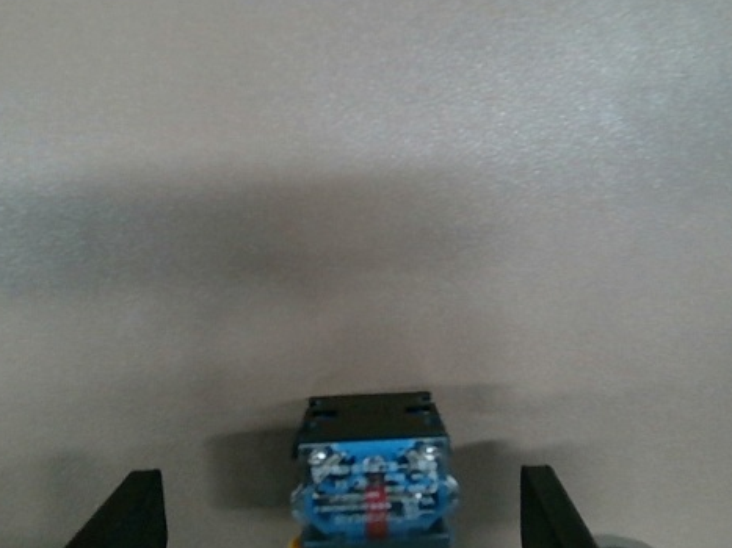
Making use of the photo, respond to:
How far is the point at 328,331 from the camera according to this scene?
0.155 meters

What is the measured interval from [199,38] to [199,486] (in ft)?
0.375

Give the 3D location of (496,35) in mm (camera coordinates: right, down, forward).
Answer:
(31, -57, 142)

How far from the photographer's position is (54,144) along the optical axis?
14.9cm

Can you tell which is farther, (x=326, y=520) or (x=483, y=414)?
(x=483, y=414)

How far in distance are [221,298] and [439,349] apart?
0.186ft

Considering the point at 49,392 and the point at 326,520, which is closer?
the point at 326,520

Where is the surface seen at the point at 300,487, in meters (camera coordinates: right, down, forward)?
(-0.014, 0.047, 0.134)

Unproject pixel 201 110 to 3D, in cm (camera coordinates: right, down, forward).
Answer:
(-4.0, -4.0, 14.7)

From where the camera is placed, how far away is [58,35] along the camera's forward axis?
0.145 meters

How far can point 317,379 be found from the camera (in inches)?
6.20

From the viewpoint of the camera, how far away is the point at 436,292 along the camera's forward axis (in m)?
0.153

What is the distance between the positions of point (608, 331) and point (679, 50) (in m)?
0.070

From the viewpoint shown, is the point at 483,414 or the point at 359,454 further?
the point at 483,414

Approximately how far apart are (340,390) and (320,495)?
3.1 cm

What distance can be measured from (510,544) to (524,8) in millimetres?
138

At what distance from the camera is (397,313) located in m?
0.154

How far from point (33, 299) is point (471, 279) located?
0.111 meters

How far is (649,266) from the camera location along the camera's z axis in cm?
15.0

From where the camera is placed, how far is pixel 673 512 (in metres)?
0.160

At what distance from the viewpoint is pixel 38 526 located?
16.7 cm
